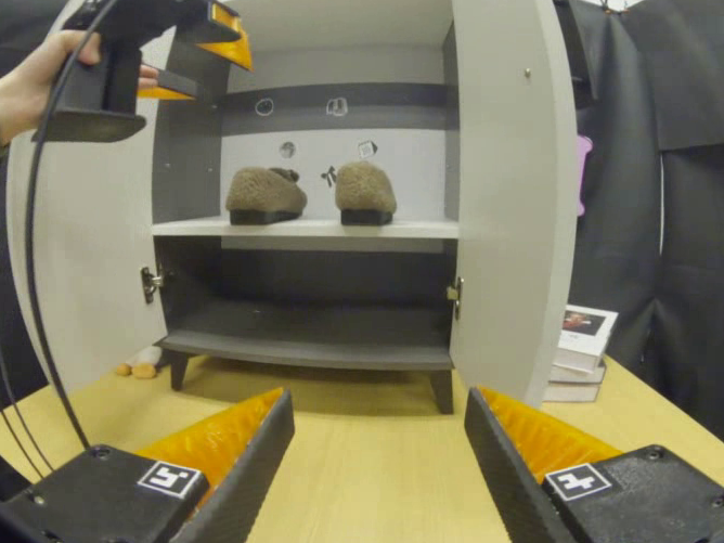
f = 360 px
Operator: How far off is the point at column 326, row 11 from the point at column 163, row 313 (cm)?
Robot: 67.2 centimeters
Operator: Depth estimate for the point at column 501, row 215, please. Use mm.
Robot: 283 millimeters
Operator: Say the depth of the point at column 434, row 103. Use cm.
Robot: 63.9 centimeters
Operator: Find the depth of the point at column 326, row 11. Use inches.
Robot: 18.0 inches
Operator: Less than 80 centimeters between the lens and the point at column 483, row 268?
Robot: Yep
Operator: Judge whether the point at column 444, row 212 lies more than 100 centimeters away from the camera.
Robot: Nope
